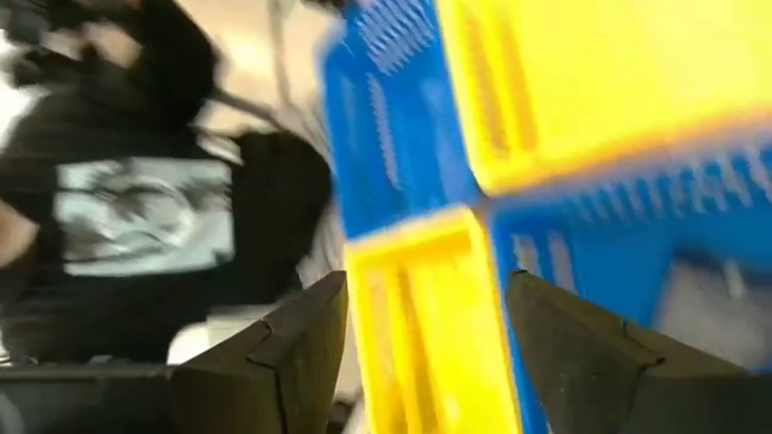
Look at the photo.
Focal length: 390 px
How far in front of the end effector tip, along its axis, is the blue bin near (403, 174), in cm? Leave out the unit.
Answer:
20.3
